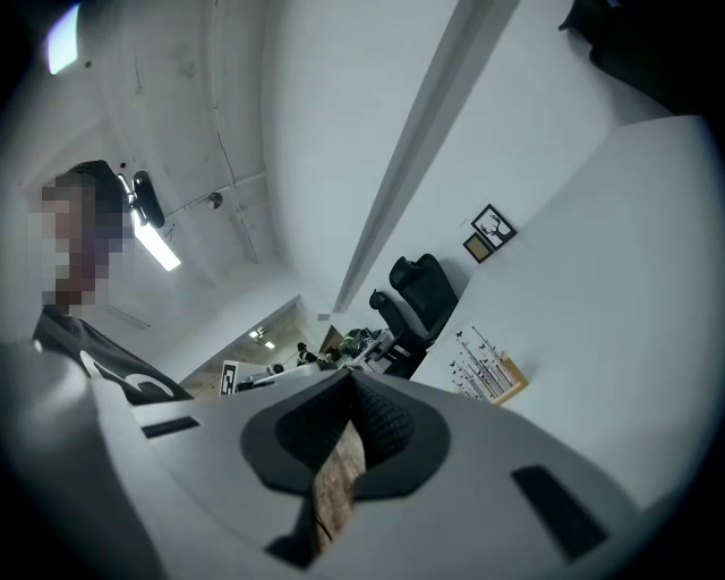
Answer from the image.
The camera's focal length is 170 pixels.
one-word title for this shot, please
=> Workspace
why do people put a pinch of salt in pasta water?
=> It seasons the pasta from the inside as it cooks.
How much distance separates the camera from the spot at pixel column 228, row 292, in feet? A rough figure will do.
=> 8
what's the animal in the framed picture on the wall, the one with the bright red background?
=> background's white, not red; looks like a deer
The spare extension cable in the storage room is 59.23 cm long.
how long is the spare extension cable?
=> The spare extension cable is 59.23 cm long.
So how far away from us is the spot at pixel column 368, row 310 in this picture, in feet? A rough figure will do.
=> 7
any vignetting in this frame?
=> yes, dark rounded corners
